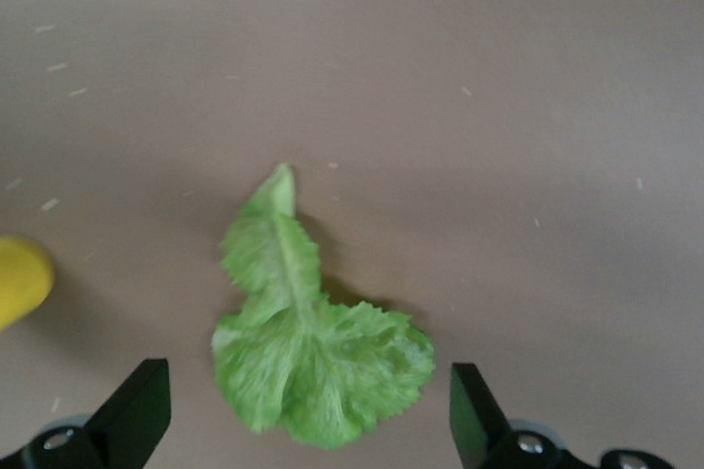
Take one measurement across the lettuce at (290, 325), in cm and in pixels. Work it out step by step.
Physical size: about 14.6 cm
Opposite edges: (223, 242), (374, 427)
Size in pixels = sqrt((374 - 223)^2 + (427 - 242)^2) = 239 px
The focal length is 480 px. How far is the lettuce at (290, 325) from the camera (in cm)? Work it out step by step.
Distance from the camera = focal length * physical size / size in pixels = 480 * 14.6 / 239 = 29.3 cm
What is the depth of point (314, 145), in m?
0.255
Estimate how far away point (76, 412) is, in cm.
30.8
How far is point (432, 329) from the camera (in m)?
0.277
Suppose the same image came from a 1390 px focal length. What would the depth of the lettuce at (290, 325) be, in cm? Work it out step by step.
Distance from the camera = focal length * physical size / size in pixels = 1390 * 14.6 / 239 = 84.9 cm
